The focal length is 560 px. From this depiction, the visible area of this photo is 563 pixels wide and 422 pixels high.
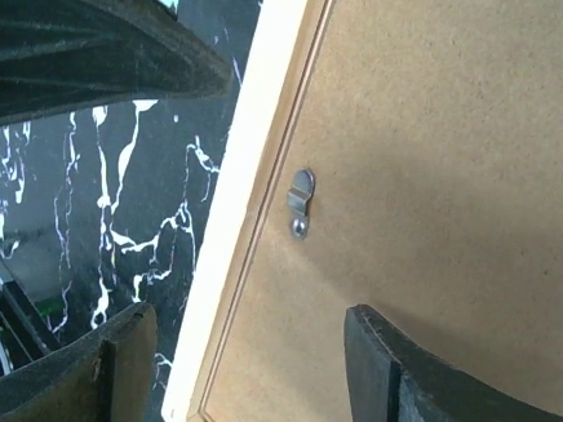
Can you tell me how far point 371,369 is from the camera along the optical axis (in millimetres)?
103

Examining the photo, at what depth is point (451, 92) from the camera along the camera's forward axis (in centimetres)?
13.2

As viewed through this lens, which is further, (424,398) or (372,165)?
(372,165)

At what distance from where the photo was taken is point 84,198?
0.294 m

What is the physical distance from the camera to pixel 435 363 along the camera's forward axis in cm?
9.8

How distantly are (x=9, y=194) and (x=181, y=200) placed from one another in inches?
7.60

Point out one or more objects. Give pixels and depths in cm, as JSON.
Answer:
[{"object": "metal clip", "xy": [300, 203], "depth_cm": 16.9}]

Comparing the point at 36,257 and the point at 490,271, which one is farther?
the point at 36,257

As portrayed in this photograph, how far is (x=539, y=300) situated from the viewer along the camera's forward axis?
12.7 cm

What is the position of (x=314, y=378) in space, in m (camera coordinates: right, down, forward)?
(0.011, 0.056, 0.184)

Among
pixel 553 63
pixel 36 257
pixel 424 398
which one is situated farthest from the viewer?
pixel 36 257

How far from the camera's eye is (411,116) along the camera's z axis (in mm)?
140

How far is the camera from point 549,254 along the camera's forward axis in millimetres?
123

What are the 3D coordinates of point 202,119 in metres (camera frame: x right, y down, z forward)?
(-0.030, -0.034, 0.214)

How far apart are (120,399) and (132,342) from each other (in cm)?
1.3

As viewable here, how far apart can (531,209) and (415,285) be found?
3.8cm

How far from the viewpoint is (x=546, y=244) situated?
0.123m

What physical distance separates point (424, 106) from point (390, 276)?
47 millimetres
